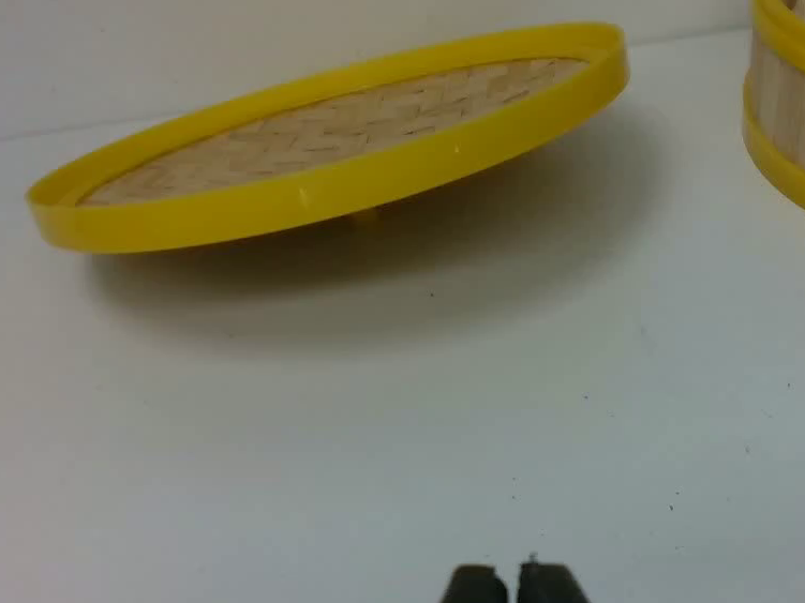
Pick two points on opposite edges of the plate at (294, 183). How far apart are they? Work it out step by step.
Actual span ≈ 22.3 cm
Edge pixels: (38, 225), (626, 64)
Span in pixels = √((626 − 38)² + (225 − 64)²) = 610 px
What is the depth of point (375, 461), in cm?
32.5
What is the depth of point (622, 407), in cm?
33.3
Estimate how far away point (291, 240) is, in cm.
43.7
